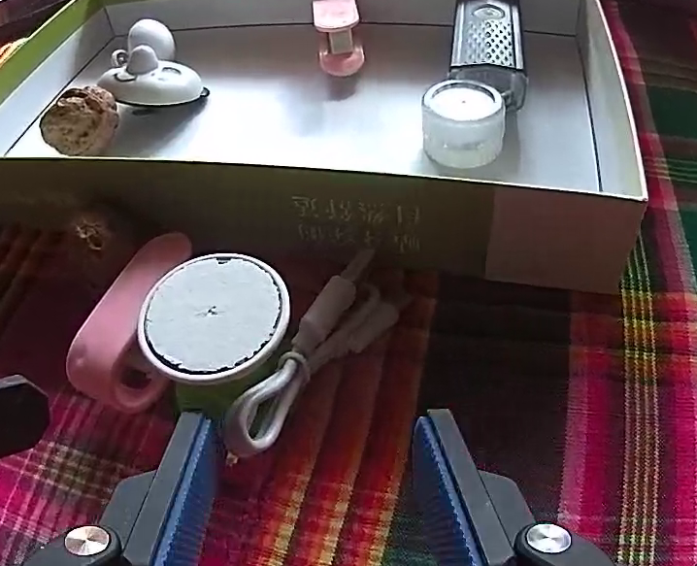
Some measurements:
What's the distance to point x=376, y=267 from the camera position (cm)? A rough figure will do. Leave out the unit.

17

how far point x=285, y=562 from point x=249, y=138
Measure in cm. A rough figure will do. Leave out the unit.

15

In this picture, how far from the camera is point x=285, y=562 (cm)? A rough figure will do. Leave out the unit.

12

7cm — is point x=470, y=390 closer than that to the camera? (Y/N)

N

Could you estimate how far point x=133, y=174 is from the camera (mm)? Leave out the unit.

157

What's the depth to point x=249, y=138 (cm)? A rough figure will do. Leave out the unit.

21

